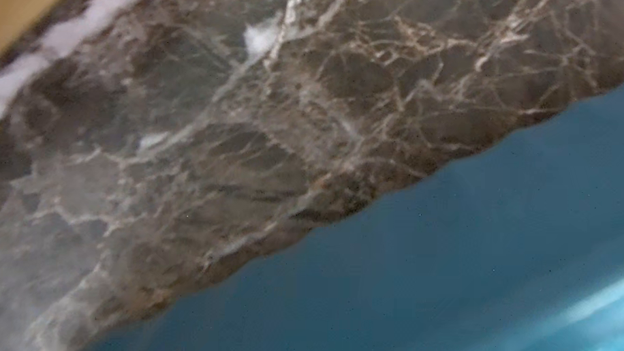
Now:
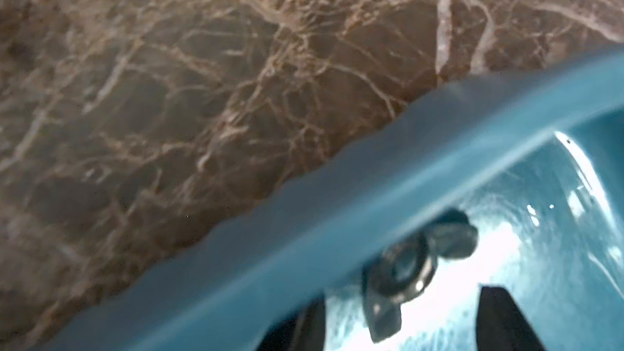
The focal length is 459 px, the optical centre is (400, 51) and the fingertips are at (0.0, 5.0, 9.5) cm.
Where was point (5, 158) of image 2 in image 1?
[309, 25]
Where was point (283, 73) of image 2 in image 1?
out of view
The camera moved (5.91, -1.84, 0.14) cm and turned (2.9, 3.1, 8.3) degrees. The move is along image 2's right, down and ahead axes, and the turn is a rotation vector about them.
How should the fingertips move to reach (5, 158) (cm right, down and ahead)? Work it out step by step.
In image 1: (309, 25)
Lens distortion: small
Corrected for the turn = (309, 25) rotated by (-2.9, -3.1, -8.3) degrees = (282, 63)
Shift in x = 282 - 5 = 277 px
Pixels from centre = 282 - 400 = -118 px
Depth = (focal length * move right - pixels from centre * move ahead) / shift = (459 * 5.91 - (-118) * 0.14) / 277 = (2712.69 - (-16.52)) / 277 = 2729.21 / 277 = 9.9 cm
Right of the camera = (x - centre x) * depth / focal length = (5 - 400) * 9.9 / 459 = -8.5 cm
Down from the camera = (y - centre y) * depth / focal length = (158 - 51) * 9.9 / 459 = 2.3 cm
From the fingertips = (right, down, depth) - fingertips = (-8.5, 2.3, 9.9) - (0.0, 5.0, 9.5) = (-8.5, -2.7, 0.4) cm
Between the fingers? no
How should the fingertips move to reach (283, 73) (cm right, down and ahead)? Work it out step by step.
In image 1: out of view, so can't triangulate
Depth ≈ 10.7 cm
Right of the camera = (x - centre x) * depth / focal length = (283 - 400) * 10.7 / 459 = -2.7 cm
Down from the camera = (y - centre y) * depth / focal length = (73 - 51) * 10.7 / 459 = 0.5 cm
From the fingertips = (right, down, depth) - fingertips = (-2.7, 0.5, 10.7) - (0.0, 5.0, 9.5) = (-2.7, -4.5, 1.2) cm
Between the fingers? no
